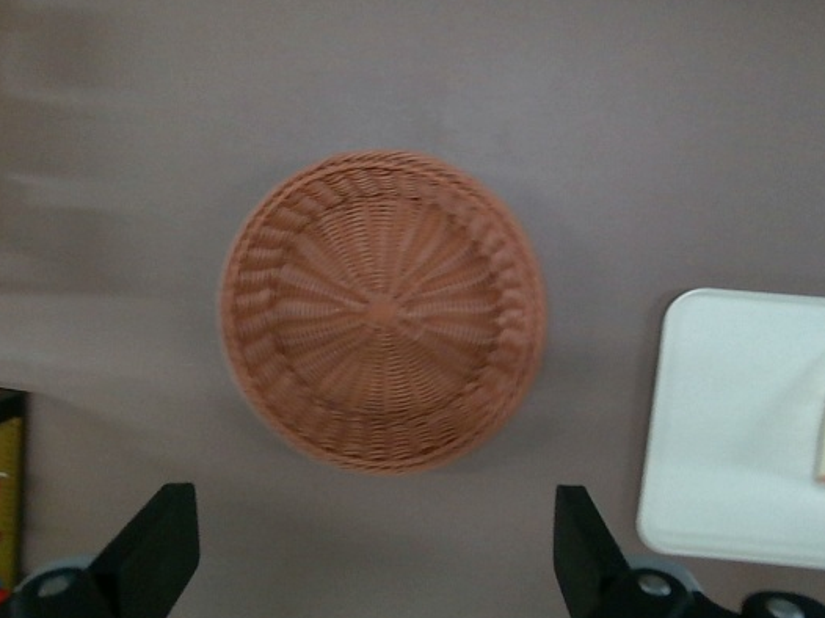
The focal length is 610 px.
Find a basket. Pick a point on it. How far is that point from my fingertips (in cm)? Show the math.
Where the fingertips would meet: at (381, 493), depth ≈ 16.3 cm
Basket: at (381, 297), depth ≈ 58.4 cm
Ahead = object depth - fingertip depth = 58.4 - 16.3 = 42.1 cm
Right of the fingertips ≈ -3.0 cm
Down from the fingertips ≈ -5.3 cm
Straight-line distance = sqrt(ahead^2 + right^2 + down^2) = sqrt(42.1^2 + (-3.0)^2 + (-5.3)^2) = 42.5 cm
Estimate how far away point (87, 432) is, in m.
0.64
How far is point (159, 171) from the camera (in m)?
0.60
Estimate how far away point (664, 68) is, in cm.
55.7
